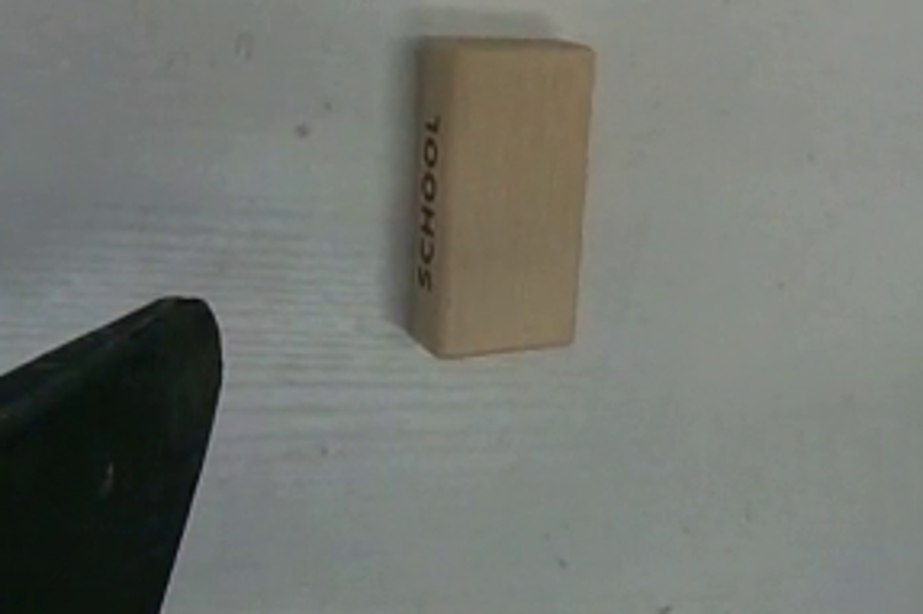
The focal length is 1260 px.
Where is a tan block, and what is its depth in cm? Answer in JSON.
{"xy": [500, 194], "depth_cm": 23.4}
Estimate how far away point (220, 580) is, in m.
0.233
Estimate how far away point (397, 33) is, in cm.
23.0
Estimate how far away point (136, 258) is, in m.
0.214
